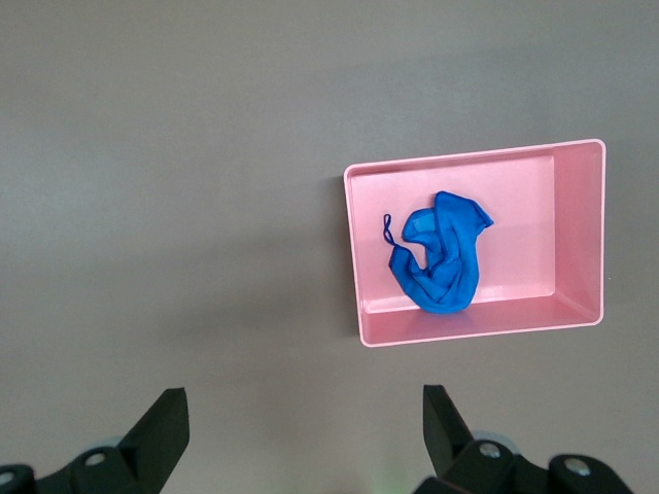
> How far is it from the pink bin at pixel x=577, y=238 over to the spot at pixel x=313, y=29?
47.0 cm
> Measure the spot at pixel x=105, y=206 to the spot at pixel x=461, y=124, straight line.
54.8 cm
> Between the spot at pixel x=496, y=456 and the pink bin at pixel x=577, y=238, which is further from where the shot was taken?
the pink bin at pixel x=577, y=238
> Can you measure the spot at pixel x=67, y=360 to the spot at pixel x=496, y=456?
74.4 cm
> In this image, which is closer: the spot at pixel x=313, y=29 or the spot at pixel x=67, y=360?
the spot at pixel x=313, y=29
